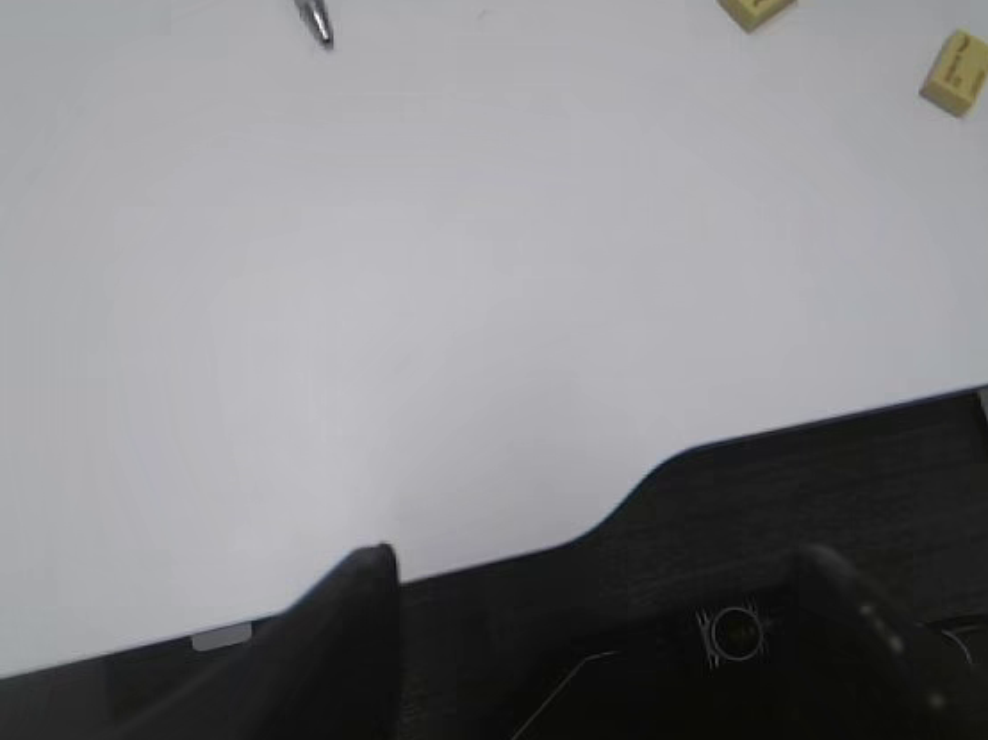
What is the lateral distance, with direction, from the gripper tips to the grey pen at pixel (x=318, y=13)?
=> Roughly 10.4 cm to the left.
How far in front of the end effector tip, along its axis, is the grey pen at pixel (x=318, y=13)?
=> That'd be 27.4 cm.
